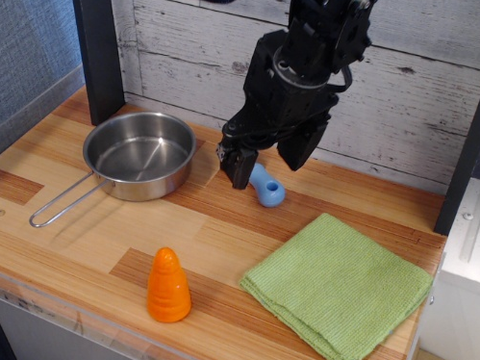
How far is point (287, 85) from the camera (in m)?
0.38
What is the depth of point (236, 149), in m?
0.42
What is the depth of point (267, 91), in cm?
40.6
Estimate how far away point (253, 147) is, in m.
0.42
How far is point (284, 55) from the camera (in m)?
0.38
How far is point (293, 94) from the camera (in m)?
0.39
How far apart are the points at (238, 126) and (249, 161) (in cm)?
2.9
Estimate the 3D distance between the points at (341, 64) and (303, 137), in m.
0.09
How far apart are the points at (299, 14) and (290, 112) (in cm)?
6.9
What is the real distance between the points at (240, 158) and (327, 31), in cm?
10.6
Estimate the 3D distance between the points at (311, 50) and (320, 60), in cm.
0.9
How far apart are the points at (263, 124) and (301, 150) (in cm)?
6.5
